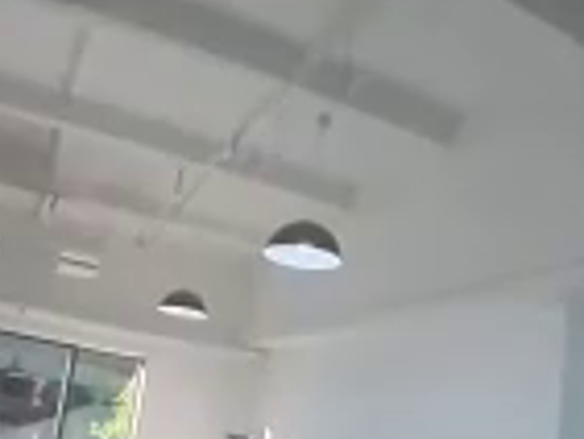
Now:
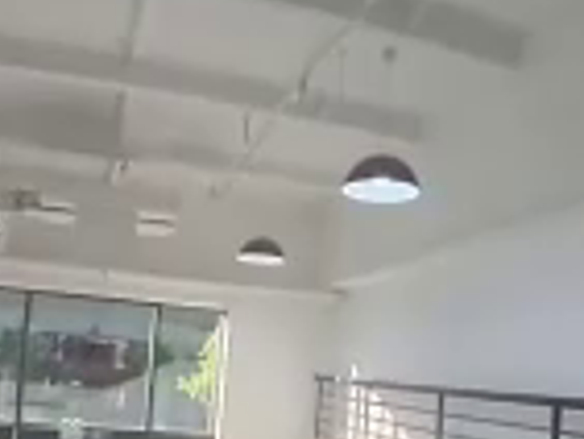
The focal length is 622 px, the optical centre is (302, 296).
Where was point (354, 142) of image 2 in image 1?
[282, 204]
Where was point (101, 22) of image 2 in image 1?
[42, 56]
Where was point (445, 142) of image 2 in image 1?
[373, 213]
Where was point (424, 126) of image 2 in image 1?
[354, 195]
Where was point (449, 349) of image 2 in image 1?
[362, 420]
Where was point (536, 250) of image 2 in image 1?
[455, 328]
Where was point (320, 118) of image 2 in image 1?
[252, 176]
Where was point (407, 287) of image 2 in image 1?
[327, 353]
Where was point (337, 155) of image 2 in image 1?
[265, 215]
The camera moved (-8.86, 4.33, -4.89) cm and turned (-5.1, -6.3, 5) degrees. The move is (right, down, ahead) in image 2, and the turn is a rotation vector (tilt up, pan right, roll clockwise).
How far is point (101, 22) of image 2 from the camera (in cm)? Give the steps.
Match in image 1: (42, 56)
Lens distortion: too large to triangulate
Depth ≈ 347.6 cm
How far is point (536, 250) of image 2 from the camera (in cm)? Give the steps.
Match in image 1: (455, 328)
Lens distortion: too large to triangulate
Depth ≈ 354.4 cm
